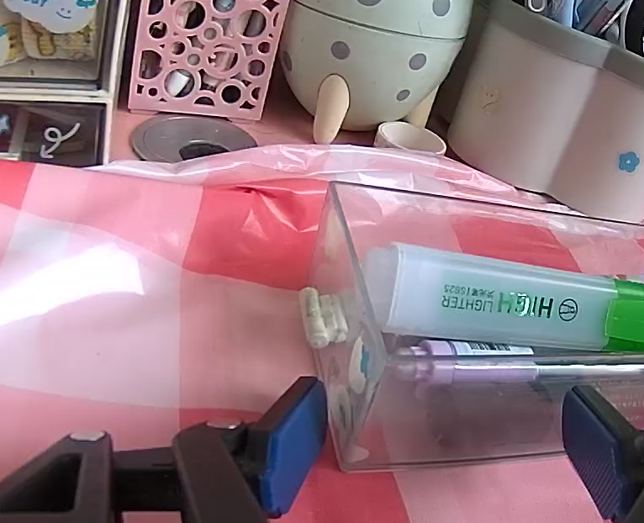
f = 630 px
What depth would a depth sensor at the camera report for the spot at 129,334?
173 millimeters

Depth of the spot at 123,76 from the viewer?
286 millimeters

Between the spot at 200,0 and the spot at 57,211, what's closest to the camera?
the spot at 57,211

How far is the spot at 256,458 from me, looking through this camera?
110 millimeters

